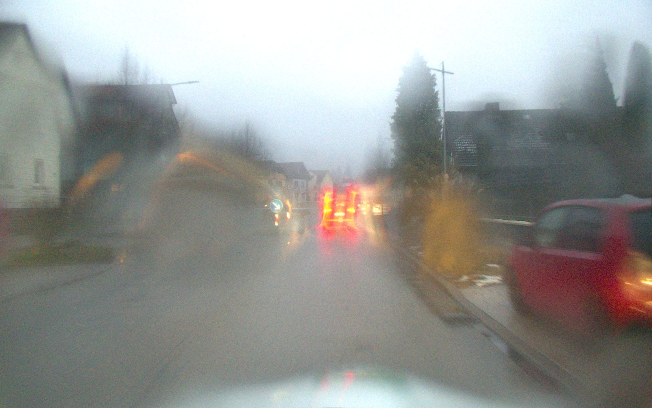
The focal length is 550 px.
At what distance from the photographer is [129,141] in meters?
26.0

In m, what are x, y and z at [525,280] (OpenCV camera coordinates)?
(2.49, 0.97, 7.04)

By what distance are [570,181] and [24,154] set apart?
25.8 m

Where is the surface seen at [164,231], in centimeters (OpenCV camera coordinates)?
(-812, 142, 2675)

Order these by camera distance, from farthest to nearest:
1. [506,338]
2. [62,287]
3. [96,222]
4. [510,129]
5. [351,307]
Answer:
[510,129], [96,222], [62,287], [351,307], [506,338]

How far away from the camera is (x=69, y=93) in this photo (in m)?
48.1

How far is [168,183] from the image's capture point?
25936 mm

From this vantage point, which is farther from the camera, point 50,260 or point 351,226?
point 351,226

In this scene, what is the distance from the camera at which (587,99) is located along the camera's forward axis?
158ft

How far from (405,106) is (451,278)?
29.1m

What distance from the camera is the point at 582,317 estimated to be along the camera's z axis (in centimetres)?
537

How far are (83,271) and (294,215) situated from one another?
1971 centimetres

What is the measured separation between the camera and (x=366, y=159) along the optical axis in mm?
40690

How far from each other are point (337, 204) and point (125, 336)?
70.1 ft

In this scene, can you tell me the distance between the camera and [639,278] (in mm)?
4578

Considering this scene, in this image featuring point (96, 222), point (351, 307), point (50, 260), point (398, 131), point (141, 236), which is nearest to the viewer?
point (351, 307)

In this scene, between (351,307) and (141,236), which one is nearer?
(351,307)

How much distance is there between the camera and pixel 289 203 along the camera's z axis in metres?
26.1

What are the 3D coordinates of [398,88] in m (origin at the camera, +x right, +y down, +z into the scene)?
(4.74, -7.56, 38.86)

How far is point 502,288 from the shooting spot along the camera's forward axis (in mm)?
9025

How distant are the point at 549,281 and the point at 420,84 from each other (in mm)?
32671

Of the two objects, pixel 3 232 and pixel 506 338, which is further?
pixel 3 232

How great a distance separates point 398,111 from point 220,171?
1711 centimetres
